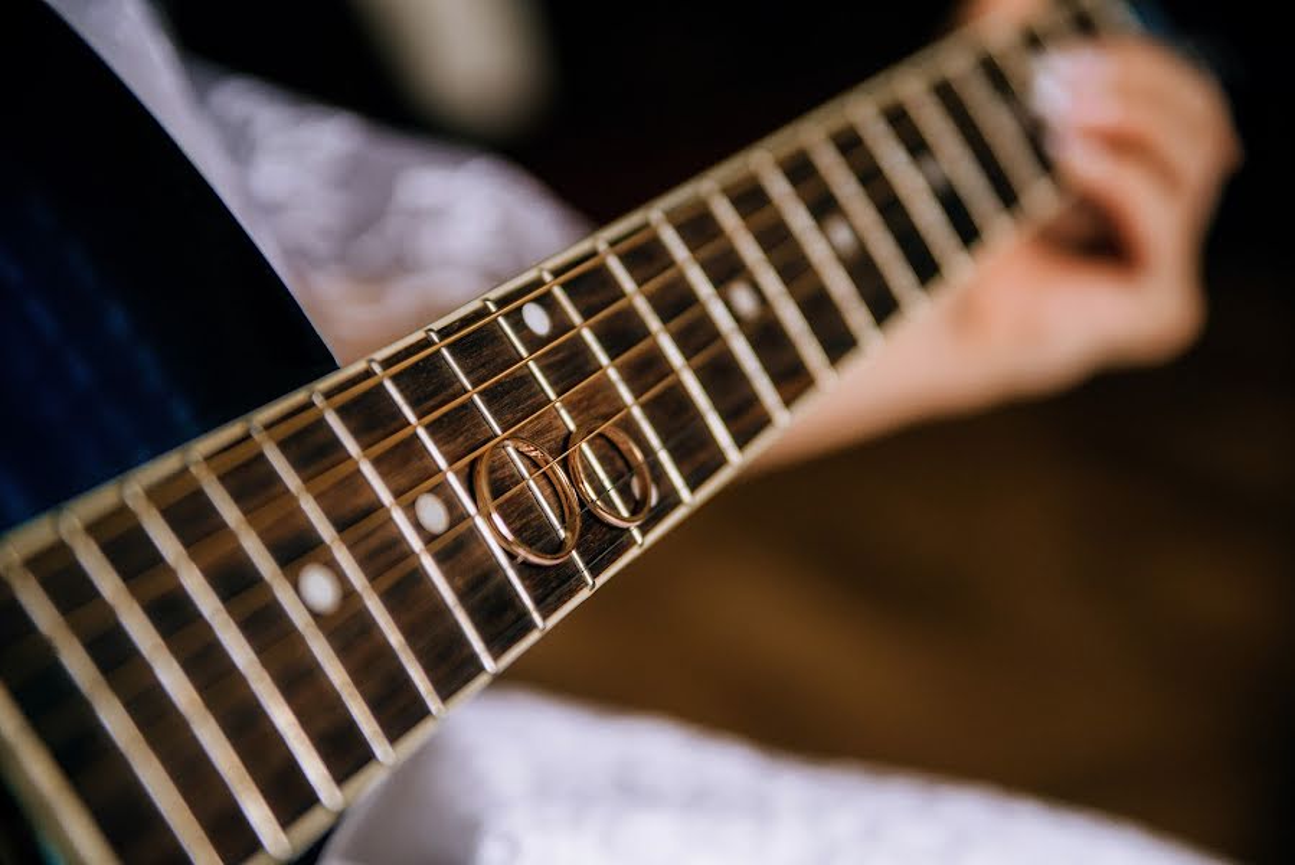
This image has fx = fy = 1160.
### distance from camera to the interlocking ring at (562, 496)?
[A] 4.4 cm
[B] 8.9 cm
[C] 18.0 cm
[C]

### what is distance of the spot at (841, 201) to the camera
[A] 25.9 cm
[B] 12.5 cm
[A]

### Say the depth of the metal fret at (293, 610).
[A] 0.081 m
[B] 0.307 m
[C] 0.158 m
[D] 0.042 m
[C]

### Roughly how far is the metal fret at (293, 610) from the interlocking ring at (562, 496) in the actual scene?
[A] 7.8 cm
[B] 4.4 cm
[B]

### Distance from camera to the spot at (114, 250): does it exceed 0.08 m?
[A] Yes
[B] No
[A]

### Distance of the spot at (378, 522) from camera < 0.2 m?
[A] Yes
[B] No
[A]

